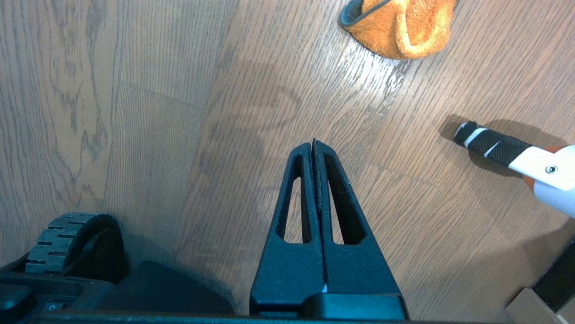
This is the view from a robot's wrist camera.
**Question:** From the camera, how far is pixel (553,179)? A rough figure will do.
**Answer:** 30 centimeters.

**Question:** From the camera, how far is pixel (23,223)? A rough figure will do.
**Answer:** 51 centimeters.

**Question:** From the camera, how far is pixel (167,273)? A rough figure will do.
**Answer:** 51 centimeters.

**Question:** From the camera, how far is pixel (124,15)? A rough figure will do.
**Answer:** 38 centimeters.

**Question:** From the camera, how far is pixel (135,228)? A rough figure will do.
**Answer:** 50 centimeters.

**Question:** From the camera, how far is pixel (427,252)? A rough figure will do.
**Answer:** 49 centimeters.

